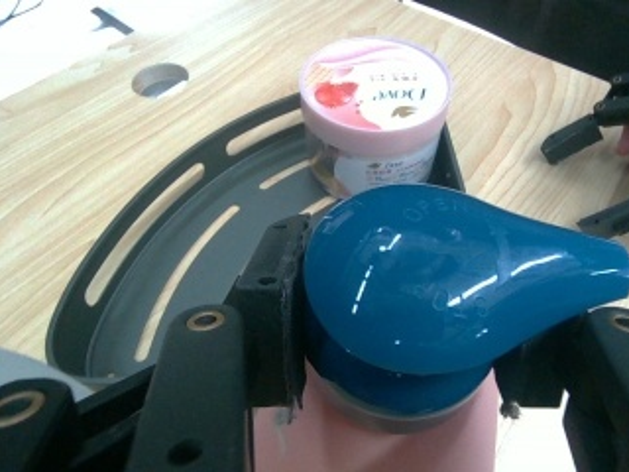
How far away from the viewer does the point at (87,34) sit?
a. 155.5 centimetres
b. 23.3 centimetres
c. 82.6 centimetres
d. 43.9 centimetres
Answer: a
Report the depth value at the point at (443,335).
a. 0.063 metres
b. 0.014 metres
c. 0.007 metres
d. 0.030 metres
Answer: a
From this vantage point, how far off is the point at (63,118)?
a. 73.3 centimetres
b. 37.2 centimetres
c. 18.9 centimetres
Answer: b
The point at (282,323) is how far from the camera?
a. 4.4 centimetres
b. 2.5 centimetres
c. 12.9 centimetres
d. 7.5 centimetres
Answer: d
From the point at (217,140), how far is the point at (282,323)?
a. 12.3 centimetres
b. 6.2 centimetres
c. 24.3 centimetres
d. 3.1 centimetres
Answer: c
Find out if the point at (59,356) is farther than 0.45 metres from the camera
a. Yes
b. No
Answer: b
